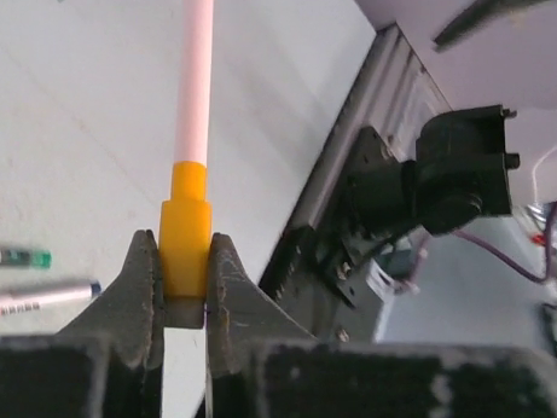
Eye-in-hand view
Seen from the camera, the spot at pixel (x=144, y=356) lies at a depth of 68 mm.
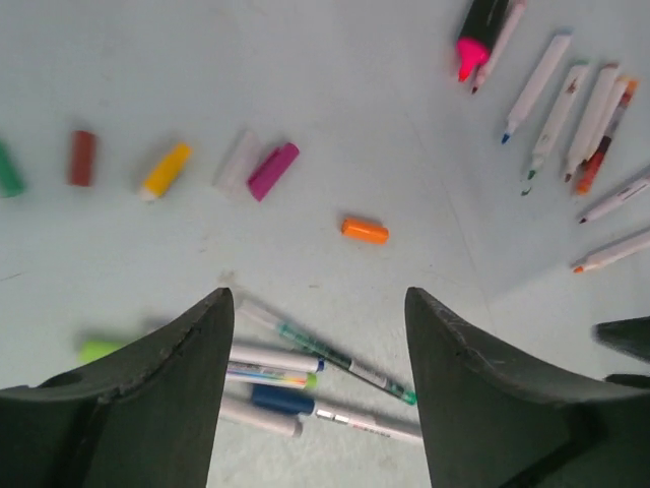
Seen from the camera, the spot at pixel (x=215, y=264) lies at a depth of 273 mm.
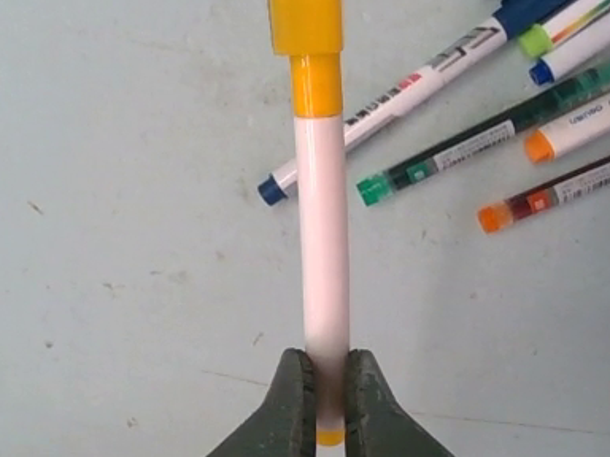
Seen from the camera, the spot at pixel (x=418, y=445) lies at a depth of 89 mm.
